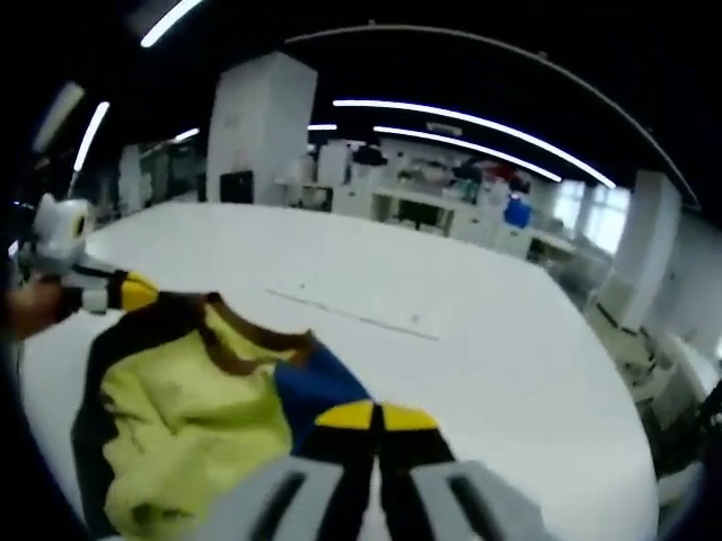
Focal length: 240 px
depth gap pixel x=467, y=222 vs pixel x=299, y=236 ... 4.4 feet
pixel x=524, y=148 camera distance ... 14.2 feet
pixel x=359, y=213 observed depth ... 7.2 feet
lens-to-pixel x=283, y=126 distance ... 7.4 feet
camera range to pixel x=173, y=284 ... 1.2 feet
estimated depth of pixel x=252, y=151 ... 6.7 feet
